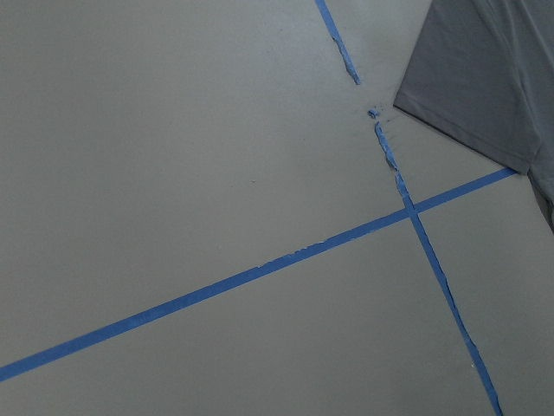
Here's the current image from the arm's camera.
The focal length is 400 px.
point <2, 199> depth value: 32.8 centimeters
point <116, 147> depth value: 35.8 centimeters
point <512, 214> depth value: 43.7 centimeters
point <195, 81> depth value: 38.7 centimeters
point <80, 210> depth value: 34.1 centimeters
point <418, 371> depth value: 37.7 centimeters
